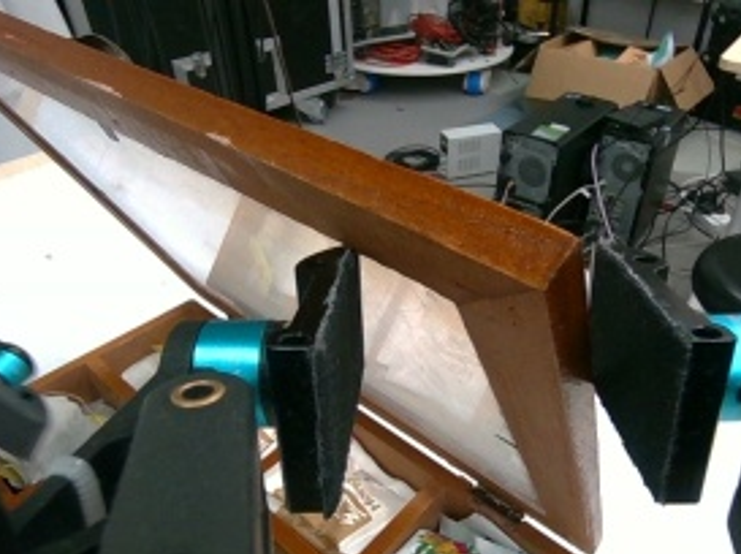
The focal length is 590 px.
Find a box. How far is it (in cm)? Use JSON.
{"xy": [590, 63], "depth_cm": 225.1}
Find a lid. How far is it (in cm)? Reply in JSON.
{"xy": [210, 148], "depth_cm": 13.1}
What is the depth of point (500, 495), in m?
0.231
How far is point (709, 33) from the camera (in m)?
2.381
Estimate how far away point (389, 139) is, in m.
2.335
